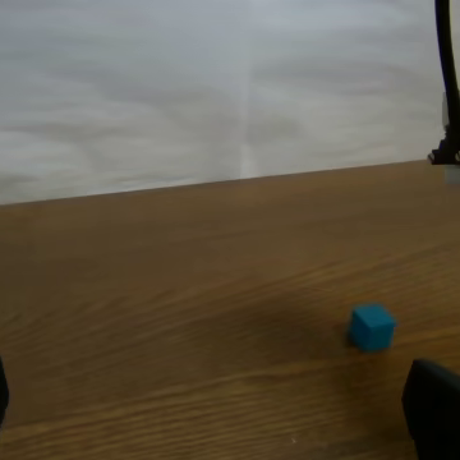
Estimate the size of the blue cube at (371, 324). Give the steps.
Real size: about 4.0 cm
Edge pixels: (371, 304), (371, 352)
Apparent size = 352 - 304 = 48 px
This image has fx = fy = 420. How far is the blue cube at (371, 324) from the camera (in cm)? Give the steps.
Depth = focal length * real size / apparent size = 420 * 4.0 / 48 = 35.0 cm
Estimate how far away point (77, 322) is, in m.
0.382
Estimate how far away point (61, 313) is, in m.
0.393
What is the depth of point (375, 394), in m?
0.312
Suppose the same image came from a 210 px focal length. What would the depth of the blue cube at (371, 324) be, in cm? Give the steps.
Depth = focal length * real size / apparent size = 210 * 4.0 / 48 = 17.5 cm
